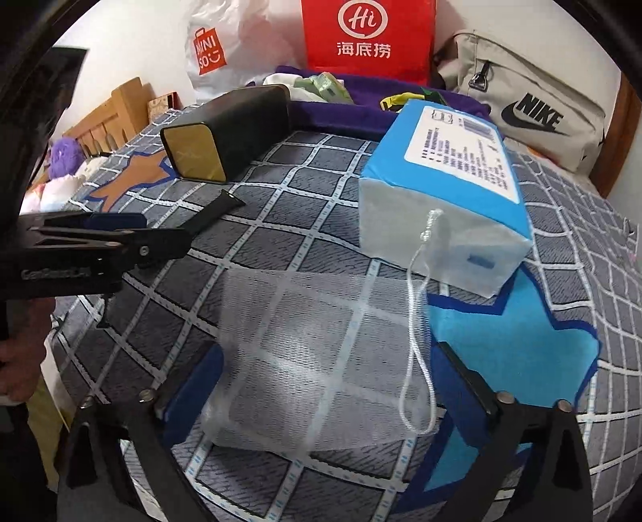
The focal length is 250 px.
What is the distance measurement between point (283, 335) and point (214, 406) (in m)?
0.050

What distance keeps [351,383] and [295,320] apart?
4.1 centimetres

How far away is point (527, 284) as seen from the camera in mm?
126

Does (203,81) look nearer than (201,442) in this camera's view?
No

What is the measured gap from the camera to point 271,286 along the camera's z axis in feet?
0.434

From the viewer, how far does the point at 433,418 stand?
9.0 centimetres

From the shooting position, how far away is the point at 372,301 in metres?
0.125

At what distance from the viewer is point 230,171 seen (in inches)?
7.50

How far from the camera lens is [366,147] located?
223mm

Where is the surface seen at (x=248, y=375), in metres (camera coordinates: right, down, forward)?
(-0.037, 0.048, 0.106)

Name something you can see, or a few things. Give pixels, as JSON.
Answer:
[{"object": "mesh bag", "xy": [313, 353]}]

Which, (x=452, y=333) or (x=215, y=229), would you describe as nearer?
(x=452, y=333)

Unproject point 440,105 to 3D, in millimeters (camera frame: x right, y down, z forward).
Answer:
(101, -148, 164)

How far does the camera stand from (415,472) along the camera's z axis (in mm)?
76

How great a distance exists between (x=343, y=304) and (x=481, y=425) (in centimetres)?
8.6

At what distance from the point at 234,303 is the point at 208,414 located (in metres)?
0.061

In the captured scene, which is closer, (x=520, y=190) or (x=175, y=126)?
(x=520, y=190)

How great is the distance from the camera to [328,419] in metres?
0.095
